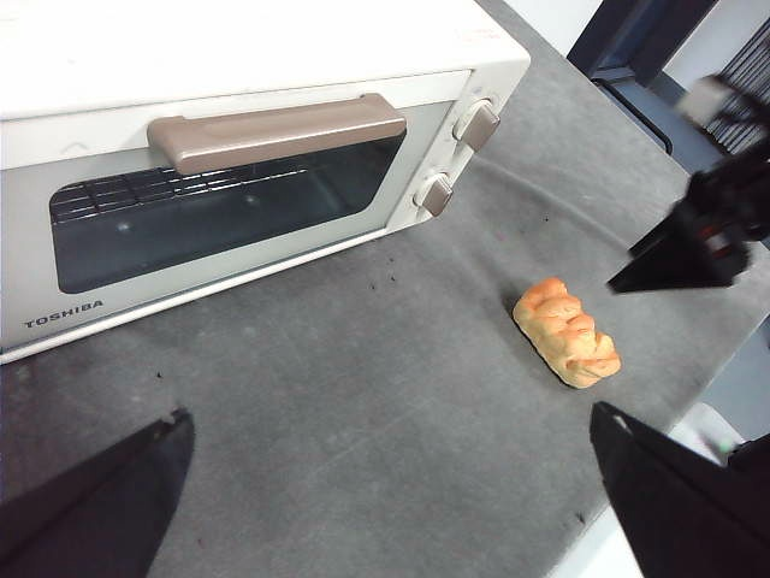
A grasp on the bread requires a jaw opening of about 5.9 cm.
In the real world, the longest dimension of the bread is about 10.3 cm.
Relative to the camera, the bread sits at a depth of 48.7 cm.
